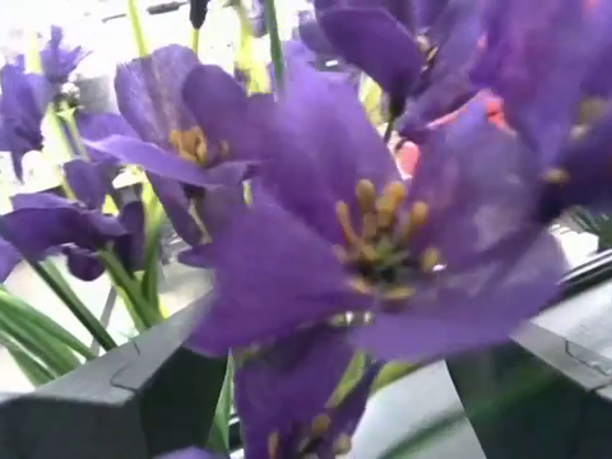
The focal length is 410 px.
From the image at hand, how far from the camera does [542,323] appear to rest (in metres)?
0.46

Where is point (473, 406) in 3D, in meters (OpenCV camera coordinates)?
(0.035, 0.037, 0.087)

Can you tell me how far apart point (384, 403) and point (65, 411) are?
15.62 inches

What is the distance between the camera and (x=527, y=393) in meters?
0.07

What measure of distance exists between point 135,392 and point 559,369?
6.4 cm

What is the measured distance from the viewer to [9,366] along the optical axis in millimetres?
2152

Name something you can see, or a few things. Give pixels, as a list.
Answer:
- green stem [225, 408]

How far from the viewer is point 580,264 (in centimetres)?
53.1

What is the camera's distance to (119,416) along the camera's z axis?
52 mm

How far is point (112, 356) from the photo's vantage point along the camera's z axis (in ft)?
0.22

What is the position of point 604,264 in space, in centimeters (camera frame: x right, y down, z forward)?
(37.6, 4.4, 52.1)

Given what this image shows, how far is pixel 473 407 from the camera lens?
0.287 ft

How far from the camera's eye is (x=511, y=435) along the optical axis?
0.249 feet

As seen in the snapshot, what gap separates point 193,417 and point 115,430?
2.8 centimetres
